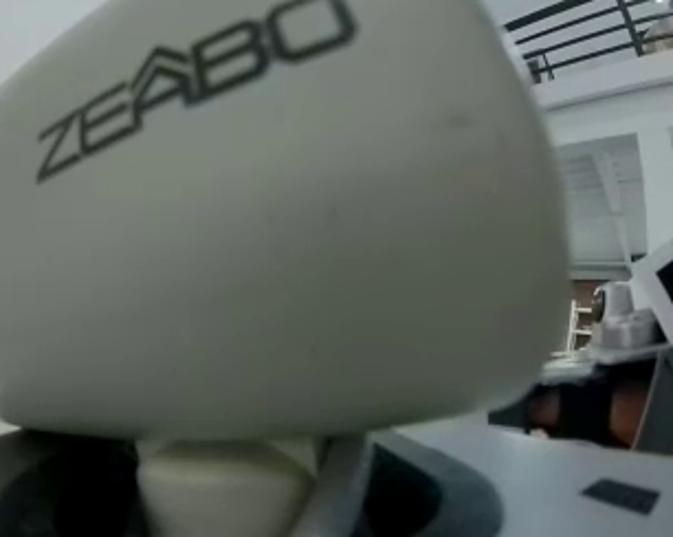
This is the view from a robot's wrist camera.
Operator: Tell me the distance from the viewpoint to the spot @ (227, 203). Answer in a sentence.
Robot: The camera is 3.7 cm from the spot @ (227, 203).
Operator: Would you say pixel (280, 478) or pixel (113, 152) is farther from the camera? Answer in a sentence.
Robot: The farther one is pixel (280, 478).
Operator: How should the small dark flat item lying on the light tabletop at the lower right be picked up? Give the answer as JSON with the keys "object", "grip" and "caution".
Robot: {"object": "small dark flat item", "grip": "pinch it by opposite edges", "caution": "approach slowly so the fingers do not hit the tabletop"}
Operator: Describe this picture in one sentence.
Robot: A big, rounded, pale casing with dark lettering fills most of the view, with a white room, an upper railing and a light tabletop visible behind it.
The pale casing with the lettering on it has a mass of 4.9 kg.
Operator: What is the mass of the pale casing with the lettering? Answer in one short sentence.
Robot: Its mass is 4.9 kg.
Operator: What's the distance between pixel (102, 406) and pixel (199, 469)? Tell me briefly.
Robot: Estimated: 2.5 cm.
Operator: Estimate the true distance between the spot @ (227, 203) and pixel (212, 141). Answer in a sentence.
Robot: The distance is about 0.8 cm.
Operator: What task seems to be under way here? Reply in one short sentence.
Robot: No clear task can be made out, as a large pale casing blocks most of the view.
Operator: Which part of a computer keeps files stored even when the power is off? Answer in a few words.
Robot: The storage drive
